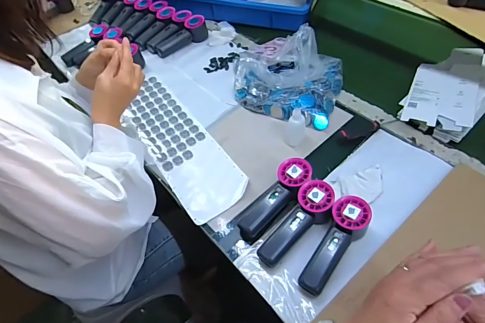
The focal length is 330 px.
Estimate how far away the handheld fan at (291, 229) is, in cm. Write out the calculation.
Edge pixels: (328, 183), (271, 267)
Physical span ≈ 16.1 cm
Span in pixels = √((328 - 271)² + (267 - 183)²) = 102 px
Distance = focal length × physical span / span in pixels = 330 × 16.1 / 102 = 52.1 cm
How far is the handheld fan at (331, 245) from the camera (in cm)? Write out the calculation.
Edge pixels: (360, 197), (311, 295)
Physical span ≈ 16.4 cm
Span in pixels = √((360 - 311)² + (295 - 197)²) = 110 px
Distance = focal length × physical span / span in pixels = 330 × 16.4 / 110 = 49.2 cm
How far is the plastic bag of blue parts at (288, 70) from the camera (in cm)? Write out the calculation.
Edge pixels: (234, 77), (343, 77)
Physical span ≈ 24.5 cm
Span in pixels = 343 - 234 = 109 px
Distance = focal length × physical span / span in pixels = 330 × 24.5 / 109 = 74.2 cm
